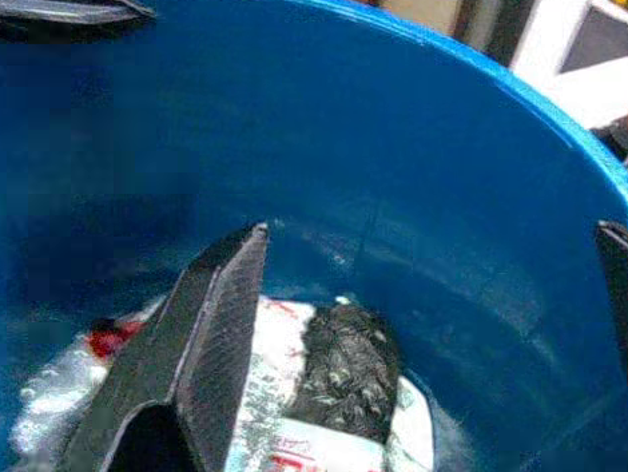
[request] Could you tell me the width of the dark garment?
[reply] Maybe 57 mm.
